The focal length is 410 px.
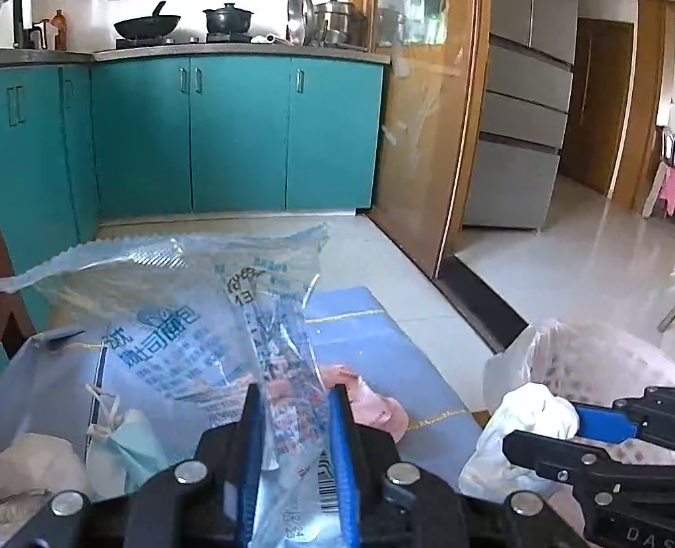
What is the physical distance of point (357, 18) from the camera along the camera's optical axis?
72.40 inches

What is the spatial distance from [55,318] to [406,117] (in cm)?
152.1

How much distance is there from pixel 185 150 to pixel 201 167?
0.11 m

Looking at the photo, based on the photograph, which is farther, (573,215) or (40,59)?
(573,215)

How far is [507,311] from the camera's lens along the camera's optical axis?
1.36 m

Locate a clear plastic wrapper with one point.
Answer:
[206, 328]

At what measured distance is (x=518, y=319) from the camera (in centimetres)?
132.9

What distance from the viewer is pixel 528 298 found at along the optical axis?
4.899 ft

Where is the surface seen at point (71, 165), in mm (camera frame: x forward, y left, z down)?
(1170, 924, -403)

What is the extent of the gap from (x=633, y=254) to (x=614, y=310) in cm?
112.2

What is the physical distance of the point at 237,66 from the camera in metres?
1.50

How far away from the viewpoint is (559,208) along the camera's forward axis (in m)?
2.83

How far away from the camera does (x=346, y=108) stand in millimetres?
1736

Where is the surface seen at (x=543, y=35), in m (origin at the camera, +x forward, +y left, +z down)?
(1.624, -1.087, -1.224)

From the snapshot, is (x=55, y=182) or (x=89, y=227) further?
(x=89, y=227)

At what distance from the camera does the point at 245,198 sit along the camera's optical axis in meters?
1.79

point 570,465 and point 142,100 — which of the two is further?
point 142,100

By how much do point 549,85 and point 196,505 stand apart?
2306 millimetres

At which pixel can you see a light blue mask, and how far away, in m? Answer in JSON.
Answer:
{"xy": [123, 446], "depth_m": 0.194}
